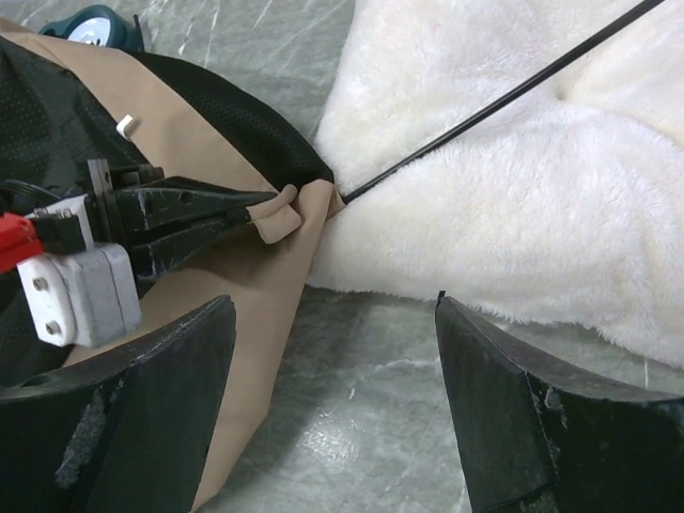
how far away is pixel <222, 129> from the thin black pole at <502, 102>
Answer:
They're about 211 mm apart.
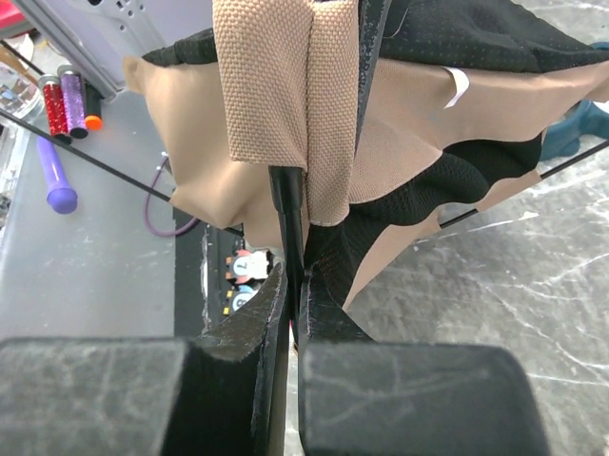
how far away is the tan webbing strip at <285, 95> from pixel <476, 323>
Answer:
They're about 478 mm apart.
